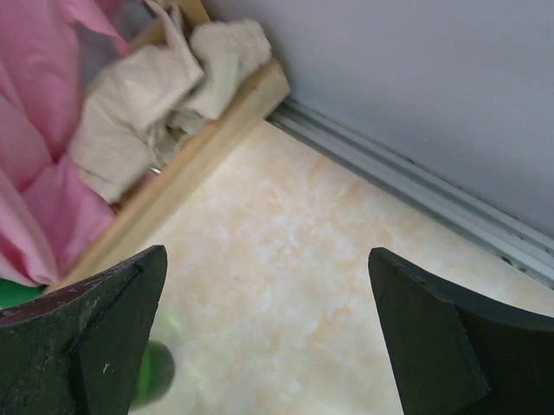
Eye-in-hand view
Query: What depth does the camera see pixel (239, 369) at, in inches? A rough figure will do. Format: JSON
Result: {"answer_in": 13}
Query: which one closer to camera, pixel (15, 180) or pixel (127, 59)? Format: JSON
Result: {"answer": "pixel (15, 180)"}
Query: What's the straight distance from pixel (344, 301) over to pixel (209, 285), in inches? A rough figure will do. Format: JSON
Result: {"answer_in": 6}
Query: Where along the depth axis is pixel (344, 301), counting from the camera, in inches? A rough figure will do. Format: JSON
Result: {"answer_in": 13}
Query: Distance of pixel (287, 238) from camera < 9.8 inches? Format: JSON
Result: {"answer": false}
